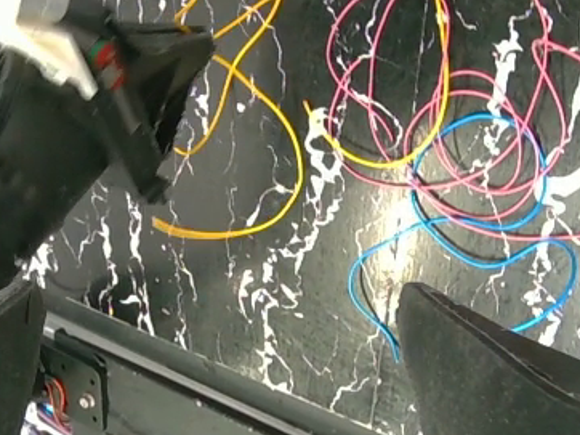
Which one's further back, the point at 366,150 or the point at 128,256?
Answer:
the point at 128,256
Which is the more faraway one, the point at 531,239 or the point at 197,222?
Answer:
the point at 197,222
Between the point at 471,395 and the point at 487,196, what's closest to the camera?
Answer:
the point at 471,395
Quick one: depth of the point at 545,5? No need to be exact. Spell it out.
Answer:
thirty centimetres
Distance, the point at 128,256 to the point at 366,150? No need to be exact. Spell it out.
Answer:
twenty-three centimetres
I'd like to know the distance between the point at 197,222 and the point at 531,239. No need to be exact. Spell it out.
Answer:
twenty-two centimetres
